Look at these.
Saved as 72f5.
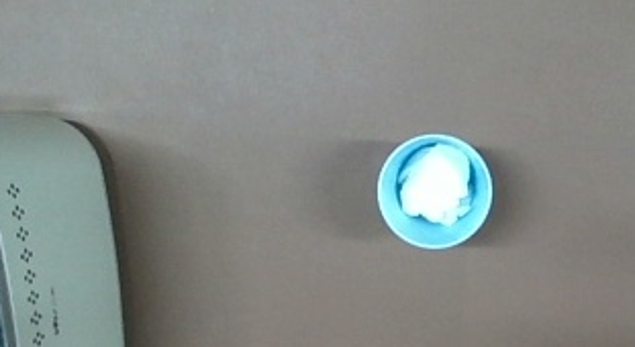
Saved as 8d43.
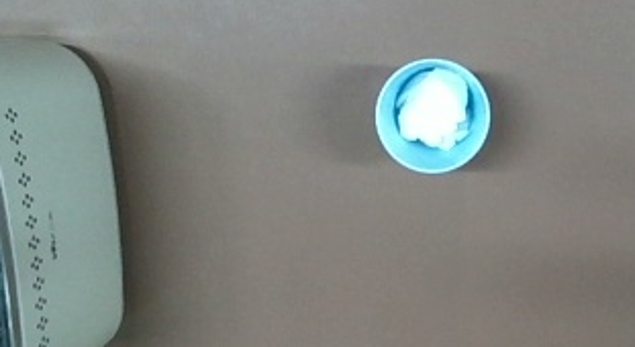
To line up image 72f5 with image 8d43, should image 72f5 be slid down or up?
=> Up
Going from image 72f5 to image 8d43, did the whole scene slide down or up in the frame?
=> Up
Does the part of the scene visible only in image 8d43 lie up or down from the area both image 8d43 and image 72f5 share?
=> Down
